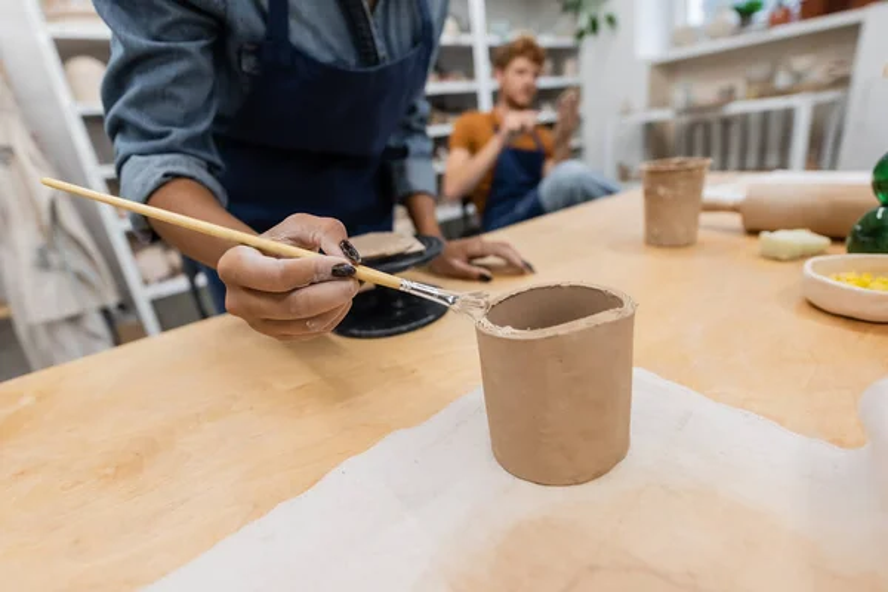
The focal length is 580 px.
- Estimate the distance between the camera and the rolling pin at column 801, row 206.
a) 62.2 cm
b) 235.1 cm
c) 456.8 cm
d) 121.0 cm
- a
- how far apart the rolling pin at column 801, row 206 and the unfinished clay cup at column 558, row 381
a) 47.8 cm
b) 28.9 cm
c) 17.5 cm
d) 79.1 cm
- a
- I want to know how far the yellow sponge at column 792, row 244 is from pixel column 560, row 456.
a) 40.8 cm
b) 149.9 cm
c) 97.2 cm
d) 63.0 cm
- a
